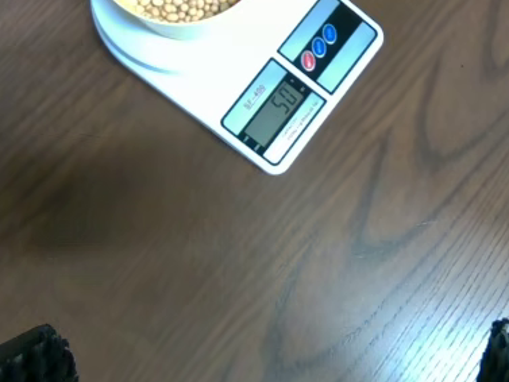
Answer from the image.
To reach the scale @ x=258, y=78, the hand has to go left.
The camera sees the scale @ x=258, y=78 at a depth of thirteen inches.
